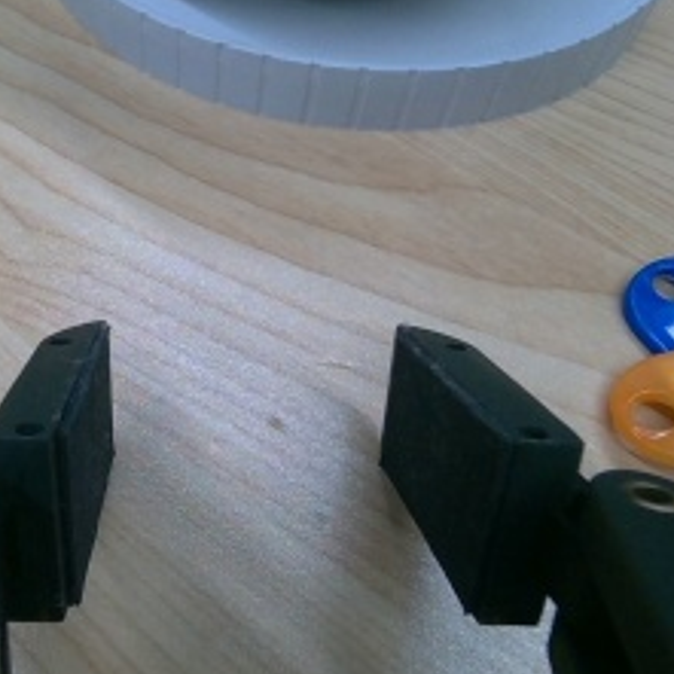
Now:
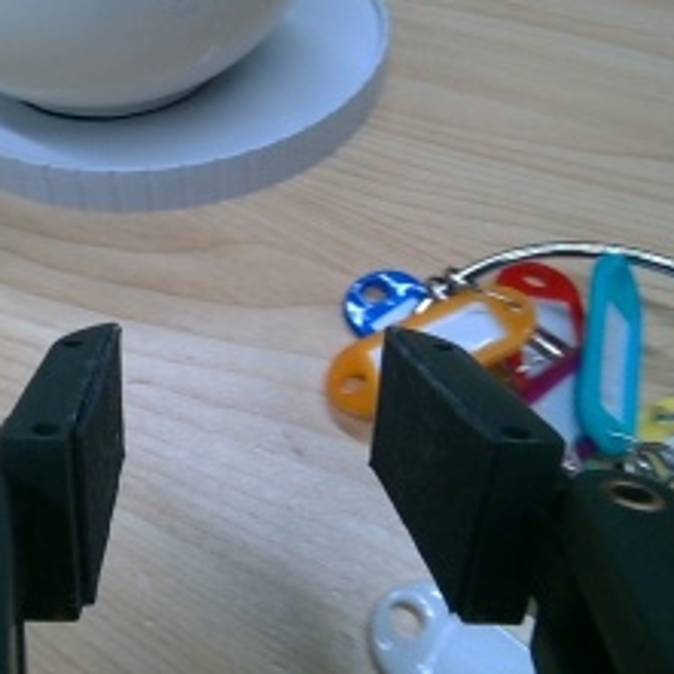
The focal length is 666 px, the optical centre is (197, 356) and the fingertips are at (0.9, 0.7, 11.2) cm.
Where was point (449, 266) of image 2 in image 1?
out of view
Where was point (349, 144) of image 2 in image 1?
[611, 75]
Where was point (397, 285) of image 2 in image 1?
out of view
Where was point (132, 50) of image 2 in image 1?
out of view
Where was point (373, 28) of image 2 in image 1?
out of view
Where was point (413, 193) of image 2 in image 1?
out of view
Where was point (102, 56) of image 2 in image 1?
out of view
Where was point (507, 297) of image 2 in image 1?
out of view
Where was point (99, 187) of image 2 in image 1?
[288, 84]
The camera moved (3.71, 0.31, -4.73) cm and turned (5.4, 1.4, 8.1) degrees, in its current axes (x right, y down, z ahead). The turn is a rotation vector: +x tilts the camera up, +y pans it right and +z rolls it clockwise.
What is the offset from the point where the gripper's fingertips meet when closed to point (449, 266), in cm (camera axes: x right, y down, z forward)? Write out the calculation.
Match in image 1: out of view, so can't triangulate
Estimated depth ~ 16.5 cm
Right of the camera = (x - centre x) * depth / focal length = (449 - 197) * 16.5 / 666 = 6.2 cm
Down from the camera = (y - centre y) * depth / focal length = (266 - 356) * 16.5 / 666 = -2.2 cm
From the fingertips = (right, down, depth) - fingertips = (6.2, -2.2, 16.5) - (0.9, 0.7, 11.2) = (5.3, -2.9, 5.3) cm
Would closing now pinch that exact spot? no
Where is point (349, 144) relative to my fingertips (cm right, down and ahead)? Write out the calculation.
Match in image 1: (611, 75)
Lens distortion: small
Corrected for the turn = (611, 75) rotated by (-5.4, -1.4, -8.1) degrees = (537, 99)
Disparity in x = 537 - 349 = 188 px
Pixels from centre = 537 - 197 = 340 px
Depth = (focal length * move right - pixels from centre * move ahead) / disparity = (666 * 3.71 - 340 * (-4.73)) / 188 = (2470.86 - (-1608.2)) / 188 = 4079.06 / 188 = 21.7 cm
Right of the camera = (x - centre x) * depth / focal length = (349 - 197) * 21.7 / 666 = 5.0 cm
Down from the camera = (y - centre y) * depth / focal length = (144 - 356) * 21.7 / 666 = -6.9 cm
From the fingertips = (right, down, depth) - fingertips = (5.0, -6.9, 21.7) - (0.9, 0.7, 11.2) = (4.1, -7.6, 10.5) cm
Would closing now pinch that exact spot? no
